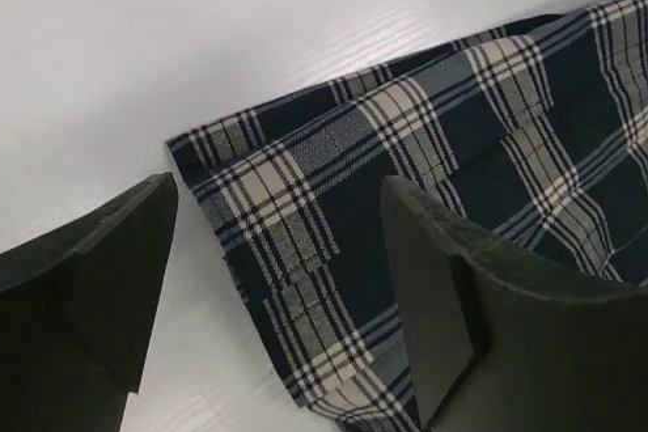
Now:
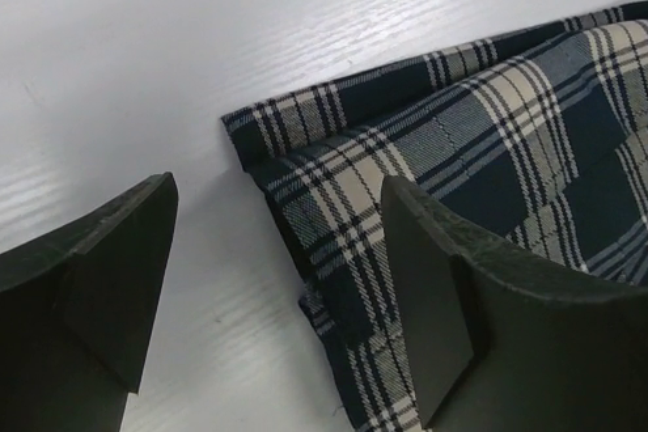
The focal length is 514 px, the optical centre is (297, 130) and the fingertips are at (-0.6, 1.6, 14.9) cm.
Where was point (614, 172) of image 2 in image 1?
[502, 163]
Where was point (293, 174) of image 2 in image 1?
[211, 179]
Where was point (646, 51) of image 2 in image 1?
[516, 61]
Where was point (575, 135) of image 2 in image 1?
[452, 134]
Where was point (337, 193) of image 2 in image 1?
[241, 190]
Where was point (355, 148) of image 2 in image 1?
[259, 156]
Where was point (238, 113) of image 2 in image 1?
[179, 137]
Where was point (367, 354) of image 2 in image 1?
[287, 319]
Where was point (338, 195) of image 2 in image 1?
[242, 191]
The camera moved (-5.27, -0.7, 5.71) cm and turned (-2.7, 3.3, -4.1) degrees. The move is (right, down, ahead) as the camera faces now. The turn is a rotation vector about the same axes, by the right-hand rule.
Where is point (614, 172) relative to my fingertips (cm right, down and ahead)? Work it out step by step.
In image 1: (502, 163)
Lens distortion: small
With the camera's turn undone = (502, 163) rotated by (2.7, -3.3, 4.1) degrees = (466, 151)
Parallax in x = 466 − 614 = -148 px
Pixels from centre = 466 − 297 = 169 px
Depth = (focal length × move right − pixels from centre × move ahead) / parallax = (514 × (-5.27) − 169 × 5.71) / (-148) = (-2708.78 − 964.99) / (-148) = -3673.77 / (-148) = 24.8 cm
Right of the camera ≈ 15.5 cm
Down from the camera ≈ 2.0 cm
Offset = (right, down, depth) − fingertips = (15.5, 2.0, 24.8) − (-0.6, 1.6, 14.9) = (16.1, 0.4, 9.9) cm
Is that point where the fingertips would close? no
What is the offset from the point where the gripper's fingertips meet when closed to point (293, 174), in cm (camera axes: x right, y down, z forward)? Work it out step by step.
In image 1: (211, 179)
Lens distortion: small
With the camera's turn undone = (211, 179) rotated by (2.7, -3.3, 4.1) degrees = (178, 148)
Parallax in x = 178 − 293 = -115 px
Pixels from centre = 178 − 297 = -119 px
Depth = (focal length × move right − pixels from centre × move ahead) / parallax = (514 × (-5.27) − (-119) × 5.71) / (-115) = (-2708.78 − (-679.49)) / (-115) = -2029.29 / (-115) = 17.6 cm
Right of the camera = (x − centre x) × depth / focal length = (293 − 297) × 17.6 / 514 = -0.1 cm
Down from the camera = (y − centre y) × depth / focal length = (174 − 130) × 17.6 / 514 = 1.5 cm
Offset = (right, down, depth) − fingertips = (-0.1, 1.5, 17.6) − (-0.6, 1.6, 14.9) = (0.5, -0.1, 2.7) cm
Is that point where the fingertips would close? no
